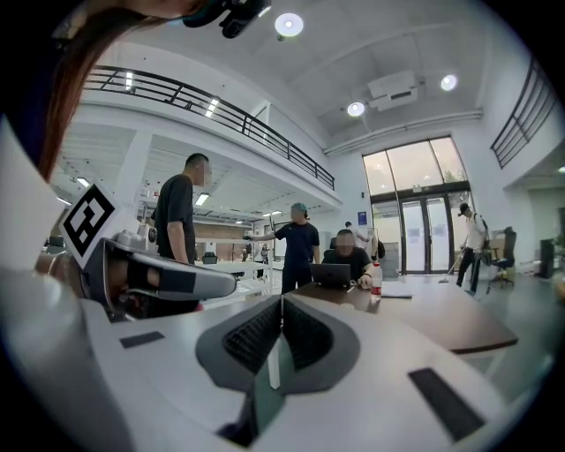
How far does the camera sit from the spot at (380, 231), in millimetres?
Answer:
3810
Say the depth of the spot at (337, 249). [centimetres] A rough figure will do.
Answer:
137
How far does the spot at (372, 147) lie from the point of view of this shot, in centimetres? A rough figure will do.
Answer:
387
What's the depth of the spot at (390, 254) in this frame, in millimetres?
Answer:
3377
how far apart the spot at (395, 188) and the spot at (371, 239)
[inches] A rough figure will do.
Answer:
80
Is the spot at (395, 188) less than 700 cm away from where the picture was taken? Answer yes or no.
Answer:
Yes
